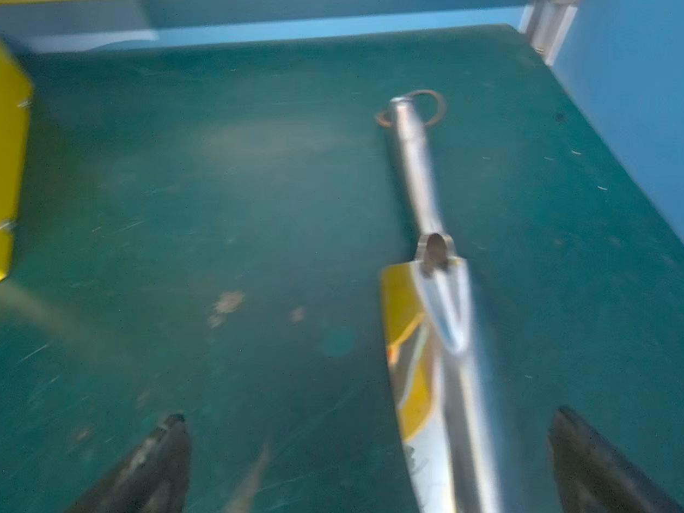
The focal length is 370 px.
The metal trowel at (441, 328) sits 19.0 cm from the camera.
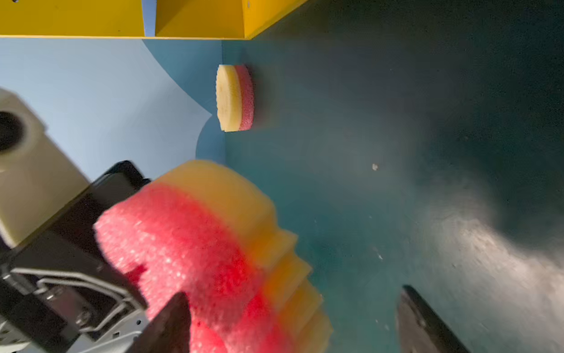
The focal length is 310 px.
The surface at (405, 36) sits 17.5 cm from the camera.
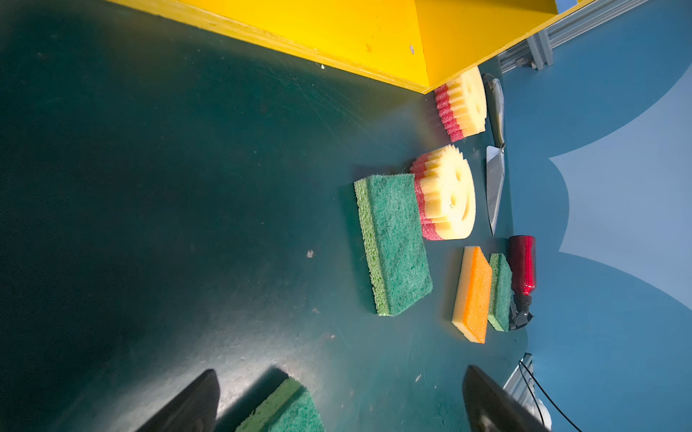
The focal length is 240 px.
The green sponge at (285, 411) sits 13.5 cm from the camera.
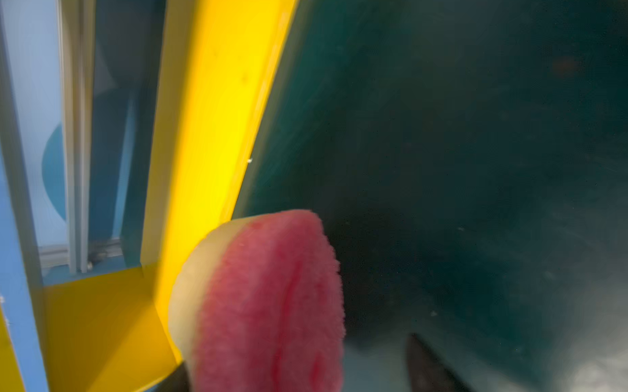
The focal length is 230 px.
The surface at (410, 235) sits 11.8 cm from the camera.
